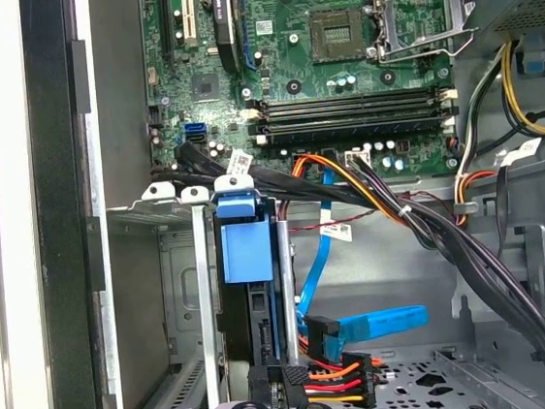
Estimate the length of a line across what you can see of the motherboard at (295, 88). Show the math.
Actual size ~ 23.7 cm
Endpoints: (147, 88), (452, 88)
Apparent size = 452 - 147 = 305 px
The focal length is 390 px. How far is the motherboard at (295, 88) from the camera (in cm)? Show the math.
Distance from the camera = focal length * actual size / apparent size = 390 * 23.7 / 305 = 30.3 cm
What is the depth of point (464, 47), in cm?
29.1
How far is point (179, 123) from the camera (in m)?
0.311
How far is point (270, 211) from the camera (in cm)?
18.0
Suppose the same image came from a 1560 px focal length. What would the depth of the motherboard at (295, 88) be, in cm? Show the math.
Distance from the camera = focal length * actual size / apparent size = 1560 * 23.7 / 305 = 121.2 cm
